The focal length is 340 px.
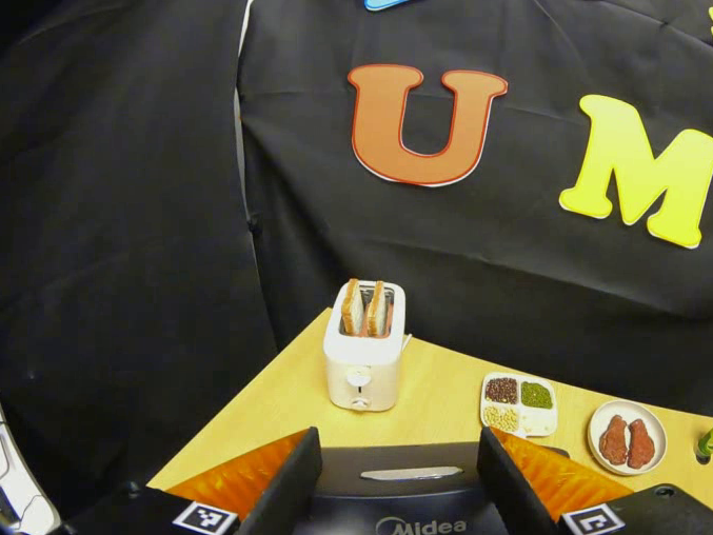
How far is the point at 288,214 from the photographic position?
2.746 ft

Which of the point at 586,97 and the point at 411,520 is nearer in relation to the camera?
the point at 411,520

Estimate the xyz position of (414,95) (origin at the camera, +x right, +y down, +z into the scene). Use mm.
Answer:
(99, -393, 584)

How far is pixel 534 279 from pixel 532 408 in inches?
12.08

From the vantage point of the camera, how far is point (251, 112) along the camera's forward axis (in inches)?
28.05

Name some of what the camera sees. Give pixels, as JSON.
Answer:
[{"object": "rice cooker", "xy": [415, 528]}]

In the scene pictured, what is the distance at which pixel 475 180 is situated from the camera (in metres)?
0.610

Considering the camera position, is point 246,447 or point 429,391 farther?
point 429,391

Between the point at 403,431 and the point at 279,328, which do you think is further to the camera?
the point at 279,328

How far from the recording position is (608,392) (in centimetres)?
64.2

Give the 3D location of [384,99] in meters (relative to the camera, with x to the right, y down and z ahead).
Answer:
(0.043, -0.392, 0.610)

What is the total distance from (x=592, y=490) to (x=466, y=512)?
69mm

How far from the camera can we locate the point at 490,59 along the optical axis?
1.592ft

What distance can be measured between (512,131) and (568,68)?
19.1 cm

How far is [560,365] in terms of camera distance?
2.261 ft

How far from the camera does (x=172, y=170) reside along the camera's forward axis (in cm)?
64.5

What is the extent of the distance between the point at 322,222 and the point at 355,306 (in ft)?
1.078

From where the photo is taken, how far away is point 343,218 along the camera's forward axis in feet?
2.508
